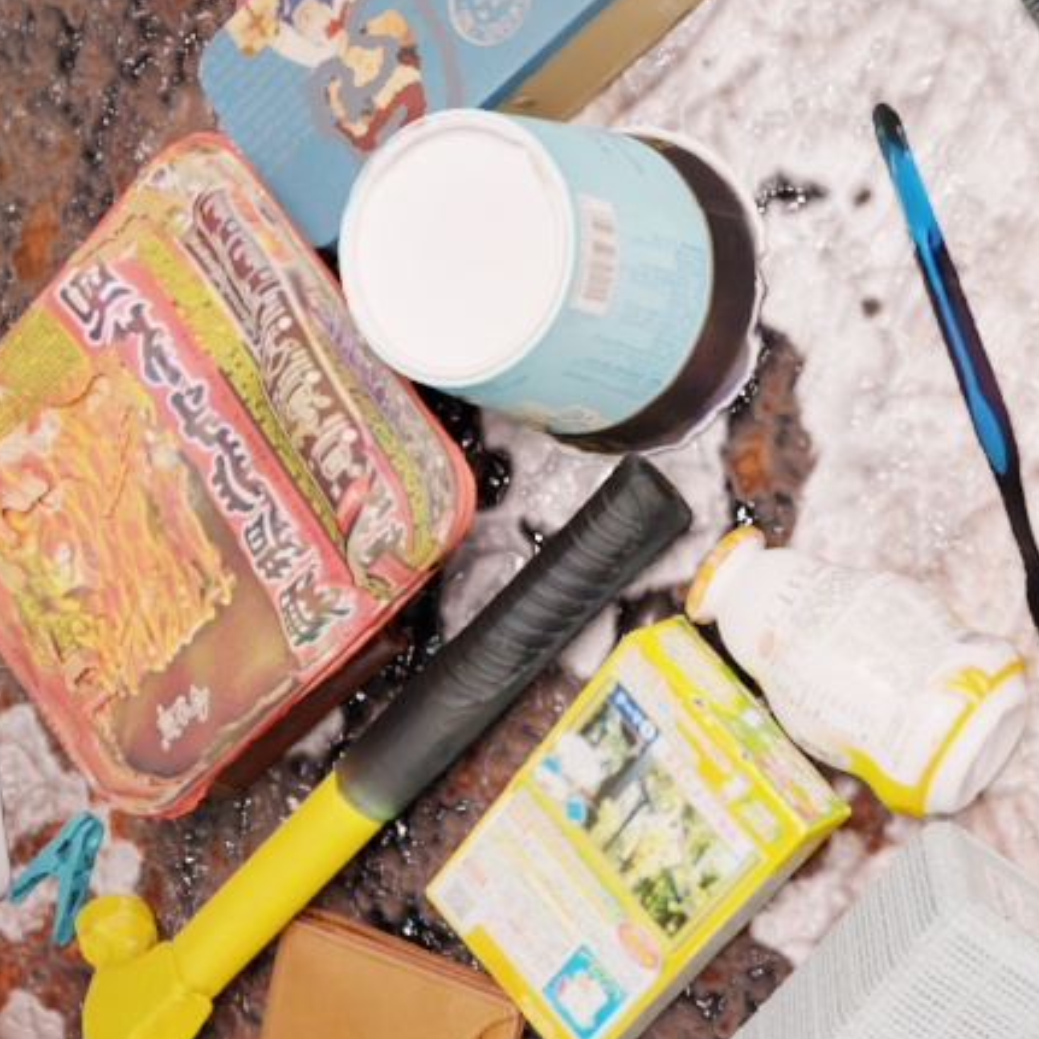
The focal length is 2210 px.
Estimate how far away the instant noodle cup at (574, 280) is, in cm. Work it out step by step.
Edge pixels: (339, 278), (760, 278)
Real size ~ 13.1 cm
Size in the image = 760 - 339 = 421 px
Distance from the camera = focal length * real size / size in the image = 2210 * 13.1 / 421 = 68.8 cm
